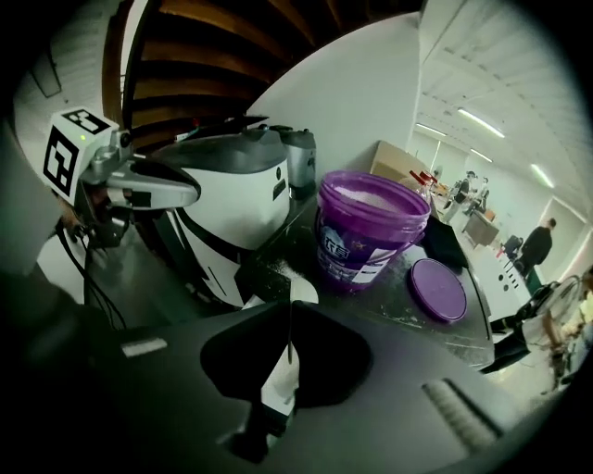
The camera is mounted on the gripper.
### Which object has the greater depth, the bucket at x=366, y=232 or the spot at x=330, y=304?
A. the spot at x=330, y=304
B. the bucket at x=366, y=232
A

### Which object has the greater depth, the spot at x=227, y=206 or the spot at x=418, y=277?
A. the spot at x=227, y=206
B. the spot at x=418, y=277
A

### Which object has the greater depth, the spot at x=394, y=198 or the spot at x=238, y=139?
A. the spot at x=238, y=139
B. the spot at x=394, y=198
A

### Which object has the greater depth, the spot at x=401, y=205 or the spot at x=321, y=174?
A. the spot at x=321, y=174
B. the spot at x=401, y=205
A

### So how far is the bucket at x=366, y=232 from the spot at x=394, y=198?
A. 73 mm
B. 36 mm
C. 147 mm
C

